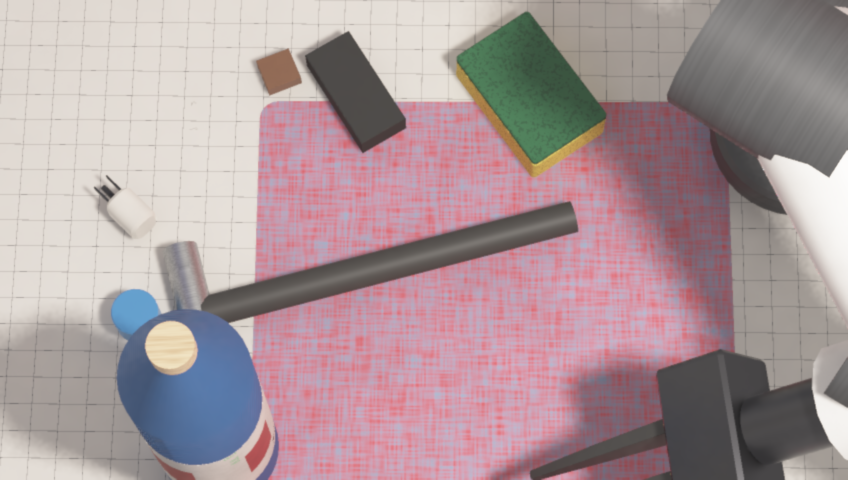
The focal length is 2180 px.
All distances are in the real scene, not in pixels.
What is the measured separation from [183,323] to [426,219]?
1.129 feet

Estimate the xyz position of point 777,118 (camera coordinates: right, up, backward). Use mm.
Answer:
(208, 72, -1288)

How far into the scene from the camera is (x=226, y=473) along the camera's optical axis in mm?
1515

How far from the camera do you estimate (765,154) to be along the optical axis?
1312mm

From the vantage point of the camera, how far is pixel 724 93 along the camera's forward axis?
129.7cm

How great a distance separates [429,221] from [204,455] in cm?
32.2

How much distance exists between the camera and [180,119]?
1.709 meters

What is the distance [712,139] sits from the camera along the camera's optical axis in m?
1.683

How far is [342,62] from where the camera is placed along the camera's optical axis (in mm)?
1695

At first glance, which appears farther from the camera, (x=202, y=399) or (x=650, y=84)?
(x=650, y=84)

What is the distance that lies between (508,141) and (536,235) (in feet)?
0.268

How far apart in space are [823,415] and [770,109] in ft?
0.638

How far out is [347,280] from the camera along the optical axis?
164.4 centimetres

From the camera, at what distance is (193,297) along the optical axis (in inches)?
64.51

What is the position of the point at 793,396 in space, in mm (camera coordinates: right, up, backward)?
(232, -98, -1371)

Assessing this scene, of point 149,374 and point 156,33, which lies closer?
point 149,374
